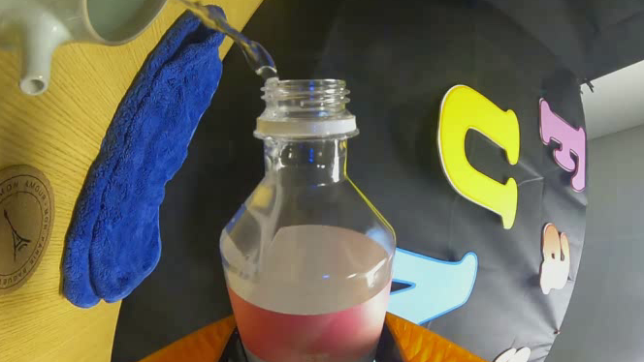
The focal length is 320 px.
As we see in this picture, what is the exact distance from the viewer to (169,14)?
0.232 metres

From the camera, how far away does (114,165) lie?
22.5 centimetres

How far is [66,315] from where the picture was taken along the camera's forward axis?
0.642ft

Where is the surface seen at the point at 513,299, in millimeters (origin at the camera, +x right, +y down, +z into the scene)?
(517, 359, 666)

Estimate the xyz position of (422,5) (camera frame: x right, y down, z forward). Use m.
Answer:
(0.282, -0.546, 0.700)

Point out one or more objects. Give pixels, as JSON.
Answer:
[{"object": "water bottle", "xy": [306, 258]}]

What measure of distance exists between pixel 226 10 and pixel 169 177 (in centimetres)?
29.4

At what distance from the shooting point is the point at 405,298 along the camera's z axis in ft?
1.773

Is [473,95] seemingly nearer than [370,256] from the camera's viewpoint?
No

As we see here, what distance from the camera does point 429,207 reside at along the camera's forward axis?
60.1 cm

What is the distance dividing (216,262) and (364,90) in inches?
18.11

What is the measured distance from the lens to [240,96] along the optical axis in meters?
0.526

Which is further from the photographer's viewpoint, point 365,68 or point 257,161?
point 365,68

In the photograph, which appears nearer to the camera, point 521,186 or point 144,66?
point 144,66

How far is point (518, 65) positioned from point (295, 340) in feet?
3.523

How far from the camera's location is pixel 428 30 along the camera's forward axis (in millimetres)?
674

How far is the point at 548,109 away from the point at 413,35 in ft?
1.926

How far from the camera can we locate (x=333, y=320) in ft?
0.264
